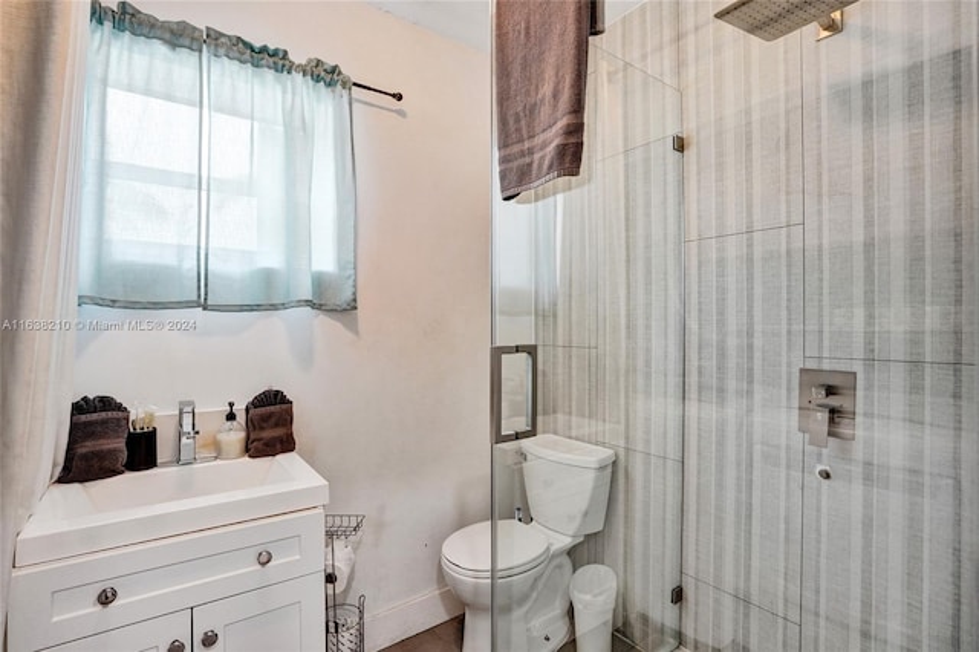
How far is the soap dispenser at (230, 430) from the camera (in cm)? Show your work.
Edge pixels: (230, 400), (230, 459)
True span ≈ 18.4 cm
Span in pixels = 459 - 400 = 59 px
Focal length ≈ 480 px
Depth = focal length * true span / span in pixels = 480 * 18.4 / 59 = 149.7 cm
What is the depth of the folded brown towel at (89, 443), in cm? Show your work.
Edge pixels: (93, 413), (93, 481)
True span ≈ 18.2 cm
Span in pixels = 481 - 413 = 68 px
Depth = focal length * true span / span in pixels = 480 * 18.2 / 68 = 128.5 cm
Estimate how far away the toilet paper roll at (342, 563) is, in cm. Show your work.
Edge pixels: (340, 539), (339, 593)
True span ≈ 17.6 cm
Span in pixels = sqrt((340 - 339)^2 + (593 - 539)^2) = 54 px
Depth = focal length * true span / span in pixels = 480 * 17.6 / 54 = 156.4 cm
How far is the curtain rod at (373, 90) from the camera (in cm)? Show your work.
Edge pixels: (351, 85), (403, 98)
True span ≈ 20.6 cm
Span in pixels = sqrt((403 - 351)^2 + (98 - 85)^2) = 54 px
Depth = focal length * true span / span in pixels = 480 * 20.6 / 54 = 183.1 cm
